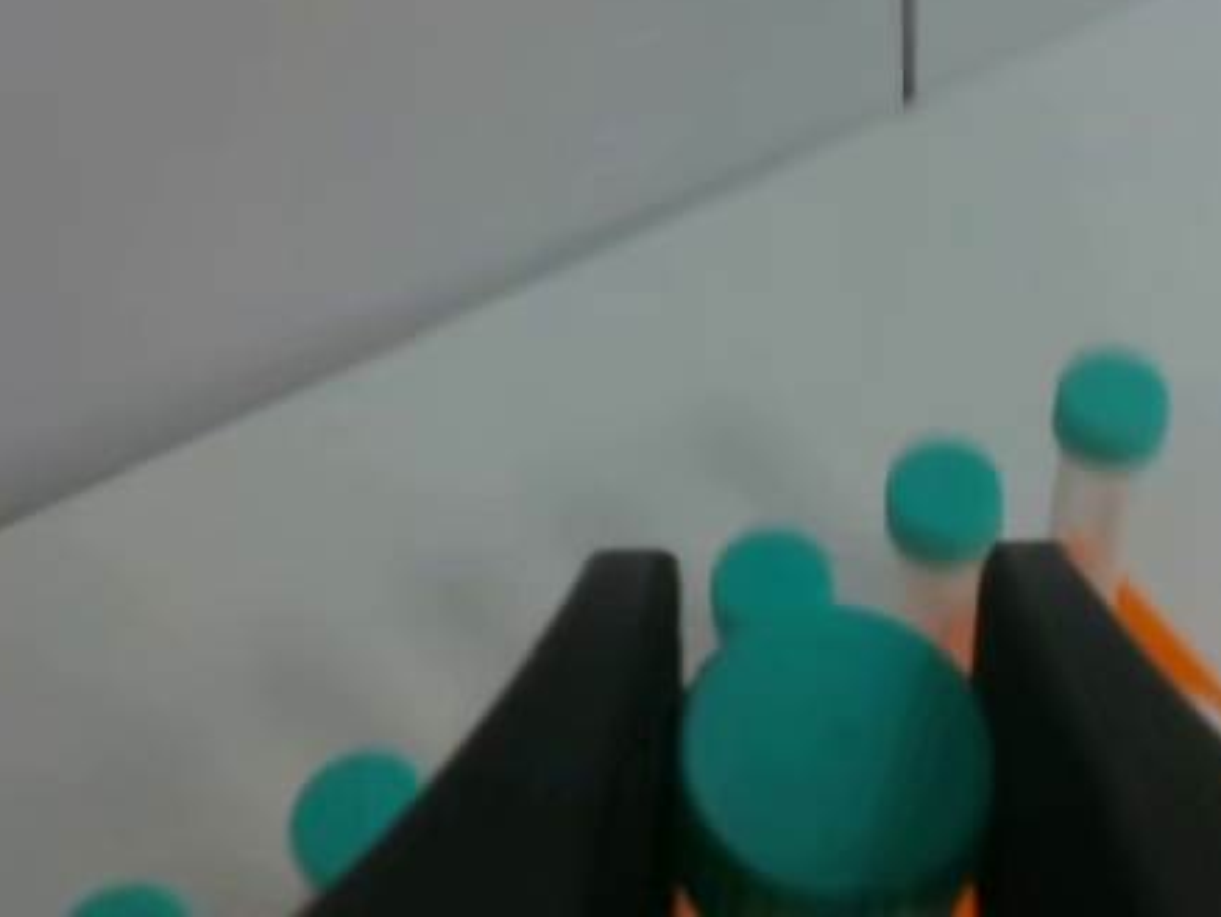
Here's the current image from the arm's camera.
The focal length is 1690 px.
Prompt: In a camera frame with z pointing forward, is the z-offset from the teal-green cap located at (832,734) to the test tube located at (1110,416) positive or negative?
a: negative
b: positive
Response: b

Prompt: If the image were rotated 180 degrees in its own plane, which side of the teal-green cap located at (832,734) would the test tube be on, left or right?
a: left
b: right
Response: a

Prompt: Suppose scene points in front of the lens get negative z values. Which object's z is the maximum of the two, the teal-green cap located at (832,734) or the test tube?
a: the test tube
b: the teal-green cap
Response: b

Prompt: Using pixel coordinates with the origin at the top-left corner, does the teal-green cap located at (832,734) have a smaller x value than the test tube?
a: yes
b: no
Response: a

